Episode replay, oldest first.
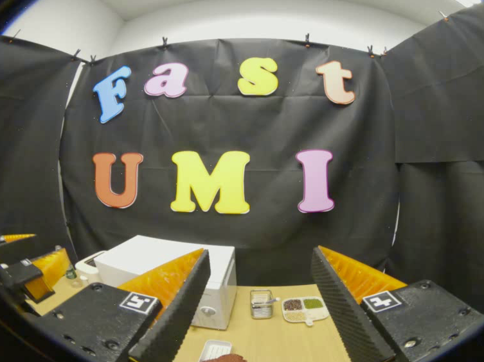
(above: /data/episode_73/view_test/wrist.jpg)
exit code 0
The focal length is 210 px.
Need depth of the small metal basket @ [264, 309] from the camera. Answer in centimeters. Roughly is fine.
60

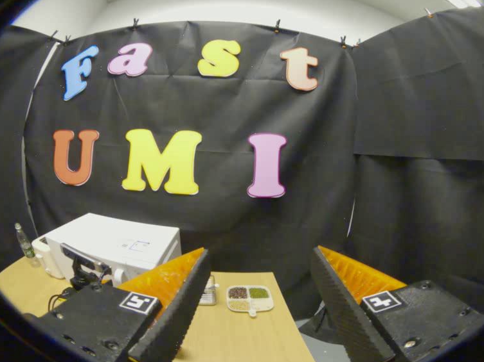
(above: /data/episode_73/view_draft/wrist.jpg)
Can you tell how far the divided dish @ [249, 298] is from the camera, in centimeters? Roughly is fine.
63

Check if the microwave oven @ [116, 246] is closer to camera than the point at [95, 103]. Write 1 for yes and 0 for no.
1

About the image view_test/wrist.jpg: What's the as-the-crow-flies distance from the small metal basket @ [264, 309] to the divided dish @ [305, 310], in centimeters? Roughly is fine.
15

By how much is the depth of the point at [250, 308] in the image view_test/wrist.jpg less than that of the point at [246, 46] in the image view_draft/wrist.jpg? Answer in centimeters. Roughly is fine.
22

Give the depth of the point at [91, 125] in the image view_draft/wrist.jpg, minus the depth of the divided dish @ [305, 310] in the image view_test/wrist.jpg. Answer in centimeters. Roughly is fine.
19

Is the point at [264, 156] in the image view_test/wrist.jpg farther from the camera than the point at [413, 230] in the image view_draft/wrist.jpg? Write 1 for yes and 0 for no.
1

